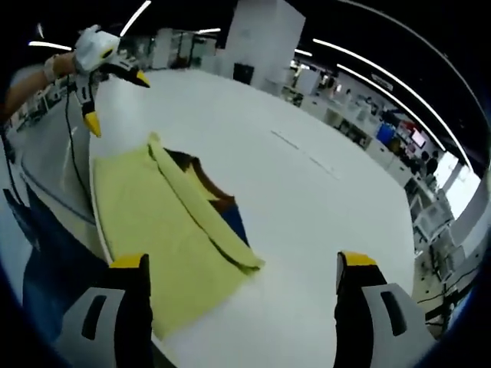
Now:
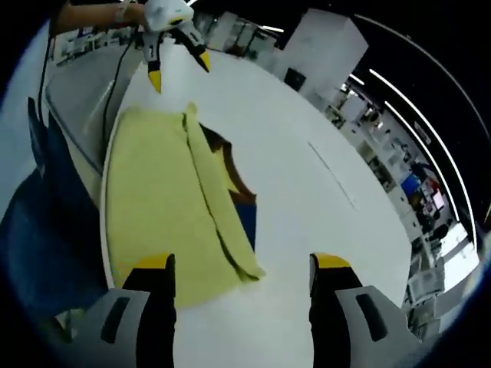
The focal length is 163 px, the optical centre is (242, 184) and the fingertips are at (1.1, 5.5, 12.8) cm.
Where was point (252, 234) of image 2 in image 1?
[242, 231]
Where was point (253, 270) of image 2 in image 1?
[253, 261]
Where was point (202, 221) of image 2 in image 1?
[194, 236]
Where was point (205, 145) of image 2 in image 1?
[176, 167]
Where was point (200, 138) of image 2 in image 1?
[169, 162]
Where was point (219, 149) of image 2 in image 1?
[189, 167]
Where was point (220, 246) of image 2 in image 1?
[217, 251]
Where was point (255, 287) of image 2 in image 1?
[260, 276]
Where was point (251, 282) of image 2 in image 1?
[254, 273]
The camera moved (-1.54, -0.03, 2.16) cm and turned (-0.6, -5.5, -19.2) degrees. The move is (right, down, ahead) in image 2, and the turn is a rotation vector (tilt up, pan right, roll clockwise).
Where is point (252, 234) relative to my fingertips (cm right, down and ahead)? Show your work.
Same point in image 1: (242, 231)
Lens distortion: too large to triangulate
Depth by eye ≈ 22.5 cm
Right of the camera ≈ 1.5 cm
Down from the camera ≈ 7.1 cm
From the fingertips = (right, down, depth) - fingertips = (1.5, 7.1, 22.5) - (1.1, 5.5, 12.8) = (0.4, 1.6, 9.7) cm
Between the fingers? no
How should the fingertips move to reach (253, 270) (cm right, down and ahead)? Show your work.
Same point in image 1: (253, 261)
Lens distortion: too large to triangulate
Depth by eye ≈ 19.0 cm
Right of the camera ≈ 1.5 cm
Down from the camera ≈ 11.0 cm
From the fingertips = (right, down, depth) - fingertips = (1.5, 11.0, 19.0) - (1.1, 5.5, 12.8) = (0.4, 5.5, 6.2) cm
Between the fingers? no
